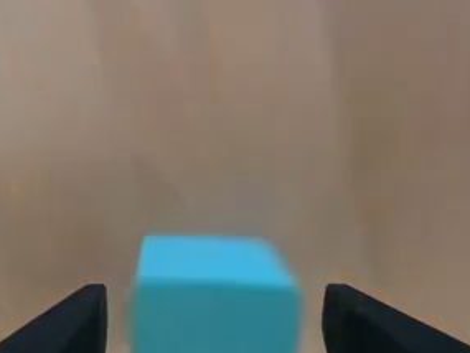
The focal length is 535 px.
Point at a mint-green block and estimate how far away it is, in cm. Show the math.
Location: (213, 334)
Endpoints: (131, 332), (298, 338)
Size in pixels = √((298 - 131)² + (338 - 332)²) = 167 px
Real size ≈ 3.0 cm
Distance = focal length · real size / size in pixels = 535 · 3.0 / 167 = 9.6 cm
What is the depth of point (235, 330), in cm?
9.7
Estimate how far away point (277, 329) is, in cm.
9.7
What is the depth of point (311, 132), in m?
0.118
